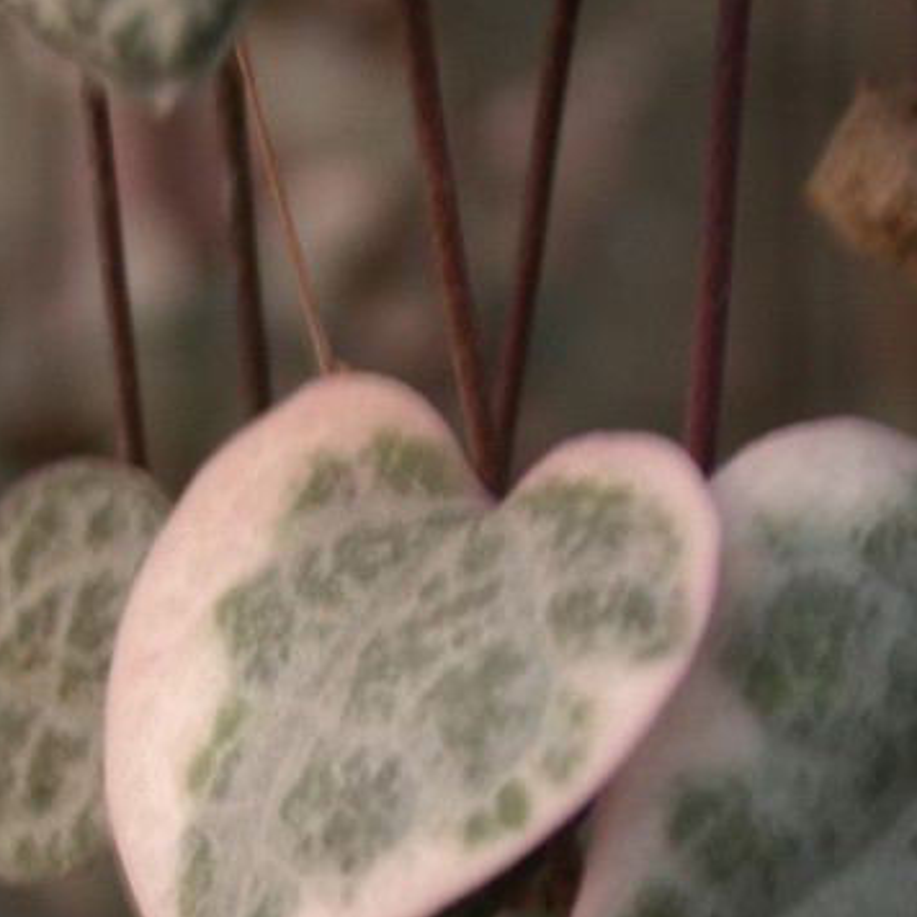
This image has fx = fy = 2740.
[INFO] the heart-shaped leaf located at 864,843 distance from viewpoint: 7cm
[INFO] camera depth of the surface at 212,570: 8cm
[INFO] the green leaf out of focus located at 47,665 depth estimate: 9cm
[INFO] est. distance the surface at 534,799 to the heart-shaped leaf located at 864,843: 1cm
[INFO] the surface at 197,580 range from camera: 8cm
[INFO] the surface at 364,774 distance from lens: 7cm
